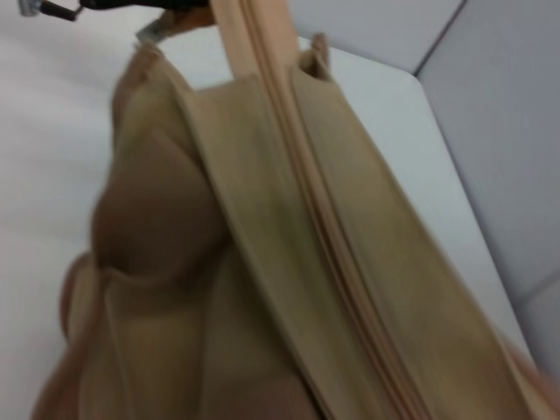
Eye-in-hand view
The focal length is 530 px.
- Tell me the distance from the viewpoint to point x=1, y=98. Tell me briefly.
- Somewhere near 451 mm.
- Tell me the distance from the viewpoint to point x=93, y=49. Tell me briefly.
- Somewhere near 540 mm.
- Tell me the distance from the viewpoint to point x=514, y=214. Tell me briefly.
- Somewhere near 588 mm.
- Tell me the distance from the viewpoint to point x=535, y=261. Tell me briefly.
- Somewhere near 556 mm.
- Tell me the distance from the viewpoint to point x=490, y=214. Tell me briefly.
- Somewhere near 617 mm.
